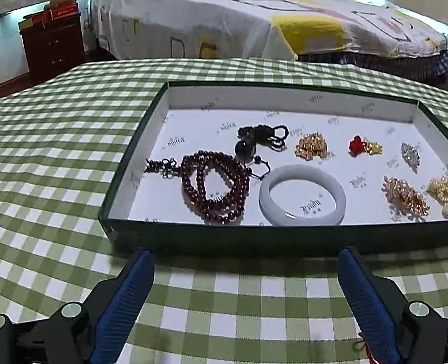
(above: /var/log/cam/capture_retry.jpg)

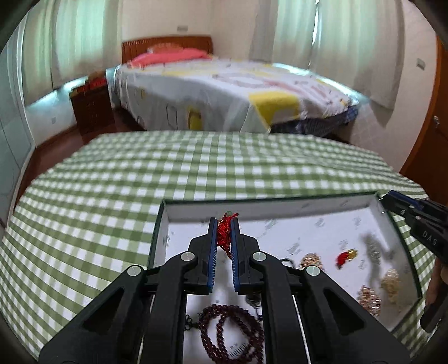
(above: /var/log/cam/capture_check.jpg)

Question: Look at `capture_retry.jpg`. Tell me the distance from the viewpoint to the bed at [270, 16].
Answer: Looks like 522 mm.

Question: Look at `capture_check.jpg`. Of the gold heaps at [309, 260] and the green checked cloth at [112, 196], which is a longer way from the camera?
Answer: The green checked cloth is farther.

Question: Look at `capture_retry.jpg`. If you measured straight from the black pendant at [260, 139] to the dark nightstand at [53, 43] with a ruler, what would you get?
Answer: About 2051 mm apart.

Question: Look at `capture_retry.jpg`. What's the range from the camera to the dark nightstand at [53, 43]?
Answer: I'd estimate 1601 mm.

